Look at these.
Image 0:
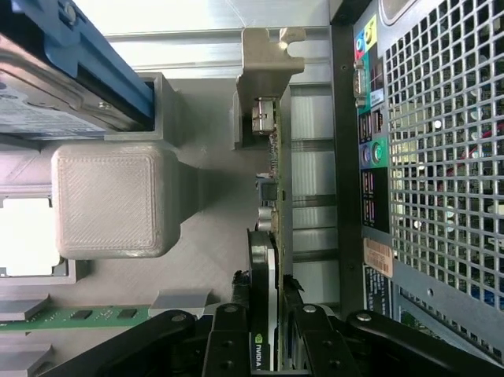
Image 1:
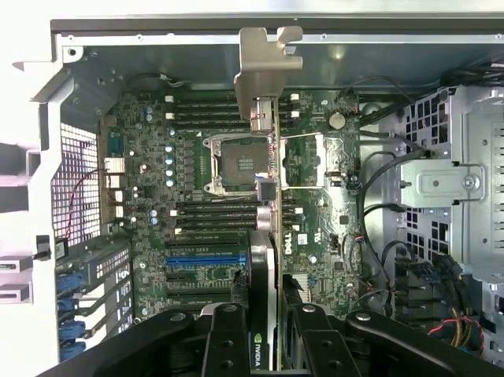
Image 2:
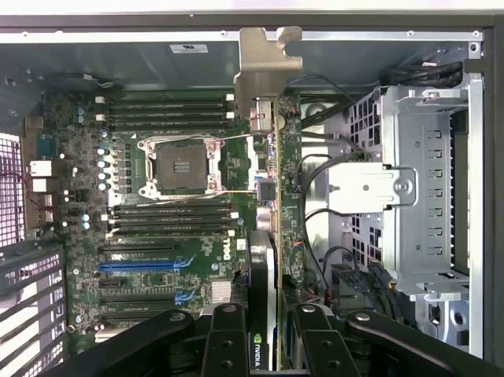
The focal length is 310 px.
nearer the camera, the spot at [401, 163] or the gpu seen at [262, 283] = the gpu seen at [262, 283]
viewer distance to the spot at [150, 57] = 27.0 cm
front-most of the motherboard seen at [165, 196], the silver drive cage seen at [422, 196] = the silver drive cage
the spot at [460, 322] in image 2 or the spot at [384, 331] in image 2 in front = the spot at [384, 331] in image 2
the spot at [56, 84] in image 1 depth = 23.5 cm
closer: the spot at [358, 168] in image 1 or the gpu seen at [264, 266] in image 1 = the gpu seen at [264, 266] in image 1
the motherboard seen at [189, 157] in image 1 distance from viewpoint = 37.5 cm
